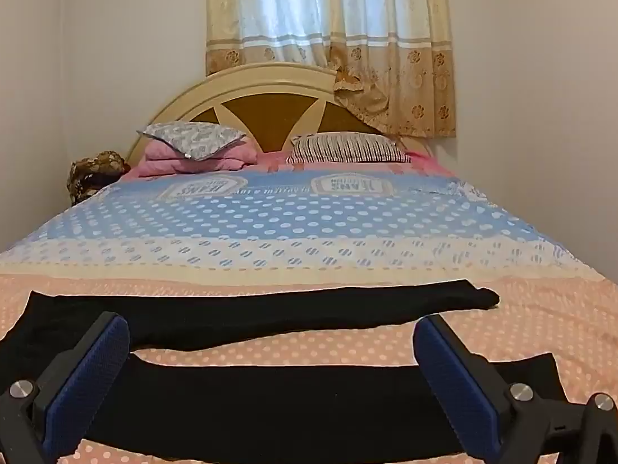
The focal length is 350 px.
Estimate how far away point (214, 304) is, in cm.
55.4
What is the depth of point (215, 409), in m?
0.340
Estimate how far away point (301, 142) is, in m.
1.786
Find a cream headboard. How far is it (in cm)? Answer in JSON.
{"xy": [280, 101], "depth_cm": 191.8}
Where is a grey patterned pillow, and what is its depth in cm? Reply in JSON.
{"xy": [198, 141], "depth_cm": 156.8}
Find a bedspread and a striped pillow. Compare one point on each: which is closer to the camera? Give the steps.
Bedspread: at (252, 230), depth ≈ 89.4 cm
Striped pillow: at (320, 146), depth ≈ 171.7 cm
Comparison: 89.4 < 171.7
Closer to the camera: bedspread
